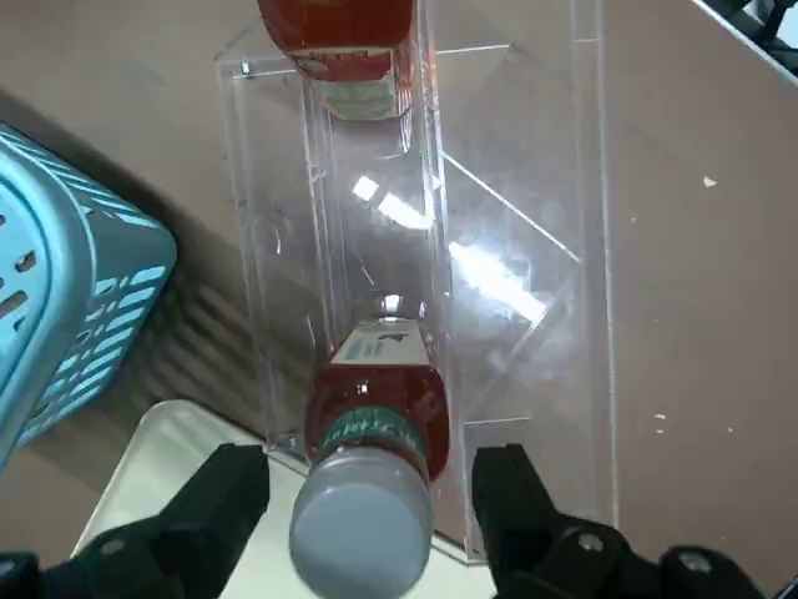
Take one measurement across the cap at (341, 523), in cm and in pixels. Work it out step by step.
Real size ≈ 3.8 cm
Opposite edges: (292, 523), (432, 523)
Size in the image = 432 − 292 = 140 px
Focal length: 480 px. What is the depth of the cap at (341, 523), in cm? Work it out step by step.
Distance = focal length × real size / size in the image = 480 × 3.8 / 140 = 13.0 cm
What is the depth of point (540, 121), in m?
0.38
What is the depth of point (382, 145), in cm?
38.5
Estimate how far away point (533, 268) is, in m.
0.40
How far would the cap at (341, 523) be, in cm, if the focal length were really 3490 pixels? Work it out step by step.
Distance = focal length × real size / size in the image = 3490 × 3.8 / 140 = 94.7 cm
